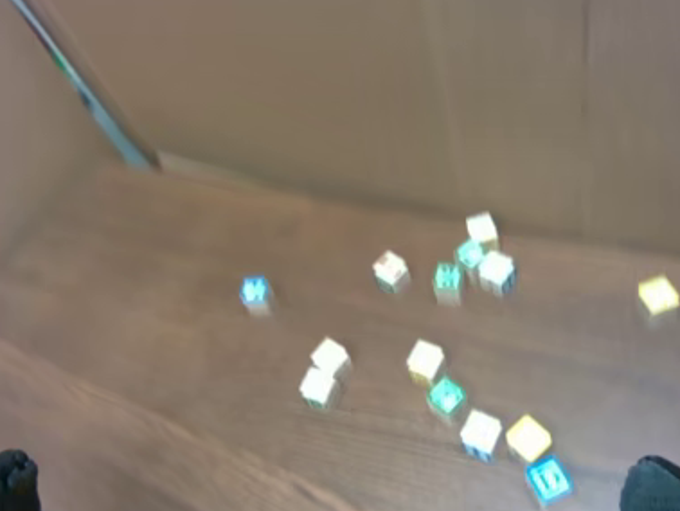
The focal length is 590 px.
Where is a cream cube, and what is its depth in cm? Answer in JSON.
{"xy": [481, 432], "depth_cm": 54.9}
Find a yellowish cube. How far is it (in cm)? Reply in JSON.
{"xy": [527, 439], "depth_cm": 53.1}
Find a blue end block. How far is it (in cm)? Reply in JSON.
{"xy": [549, 479], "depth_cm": 50.6}
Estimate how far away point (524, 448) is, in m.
0.53
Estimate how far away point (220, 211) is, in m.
0.91
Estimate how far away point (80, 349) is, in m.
0.81
